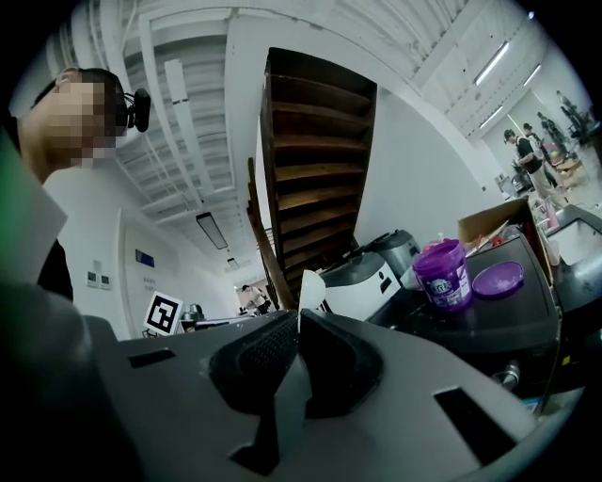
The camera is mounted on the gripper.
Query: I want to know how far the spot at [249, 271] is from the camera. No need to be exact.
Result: 15 feet
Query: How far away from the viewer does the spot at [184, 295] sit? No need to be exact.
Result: 5 feet
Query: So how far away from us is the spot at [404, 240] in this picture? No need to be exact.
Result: 4 feet
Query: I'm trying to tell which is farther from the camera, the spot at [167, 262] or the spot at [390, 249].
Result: the spot at [167, 262]
